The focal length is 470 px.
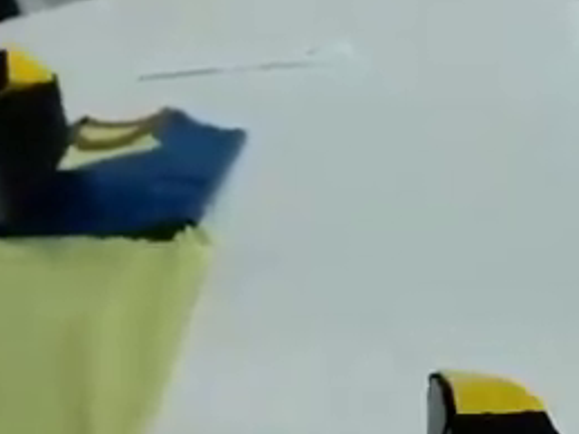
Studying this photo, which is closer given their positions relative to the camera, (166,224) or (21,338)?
(21,338)

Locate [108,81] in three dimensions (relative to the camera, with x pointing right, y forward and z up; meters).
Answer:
(-0.269, 0.657, 0.205)

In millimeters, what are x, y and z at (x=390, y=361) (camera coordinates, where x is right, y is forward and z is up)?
(63, 273, -86)

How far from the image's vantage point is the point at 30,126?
13.56 inches

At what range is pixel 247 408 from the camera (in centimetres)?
26.1

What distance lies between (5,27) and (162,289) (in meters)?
1.277

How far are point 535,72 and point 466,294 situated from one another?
13.26 inches

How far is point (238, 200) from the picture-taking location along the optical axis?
0.406 metres

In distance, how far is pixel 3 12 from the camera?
7.403 ft

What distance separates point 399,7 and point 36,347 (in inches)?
27.02

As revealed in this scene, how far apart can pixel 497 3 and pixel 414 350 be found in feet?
2.072

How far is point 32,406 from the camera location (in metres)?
0.266

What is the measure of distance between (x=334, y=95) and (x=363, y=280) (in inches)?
10.41

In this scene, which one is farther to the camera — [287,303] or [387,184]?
[387,184]

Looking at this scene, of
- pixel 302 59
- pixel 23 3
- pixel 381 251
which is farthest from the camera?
pixel 23 3

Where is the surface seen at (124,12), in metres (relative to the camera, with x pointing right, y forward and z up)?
(-0.360, 0.955, 0.465)

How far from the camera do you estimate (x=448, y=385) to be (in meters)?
0.106

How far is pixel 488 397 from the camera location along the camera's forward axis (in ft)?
0.328

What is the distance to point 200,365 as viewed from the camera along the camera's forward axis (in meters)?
0.286

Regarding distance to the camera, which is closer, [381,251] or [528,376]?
[528,376]

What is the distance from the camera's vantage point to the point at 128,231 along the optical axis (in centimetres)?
38.1

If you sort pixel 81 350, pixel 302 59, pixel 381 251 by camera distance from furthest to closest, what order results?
pixel 302 59 > pixel 381 251 > pixel 81 350

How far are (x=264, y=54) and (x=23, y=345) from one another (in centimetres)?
48.9
